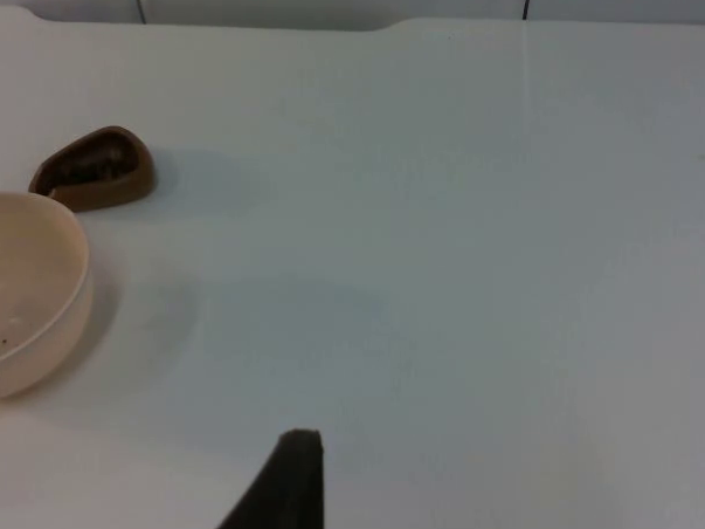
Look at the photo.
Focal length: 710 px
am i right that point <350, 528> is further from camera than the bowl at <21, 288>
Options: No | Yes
No
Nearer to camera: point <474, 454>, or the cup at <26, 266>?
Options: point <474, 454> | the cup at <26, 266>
point <474, 454>
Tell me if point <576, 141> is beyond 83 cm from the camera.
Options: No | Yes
No
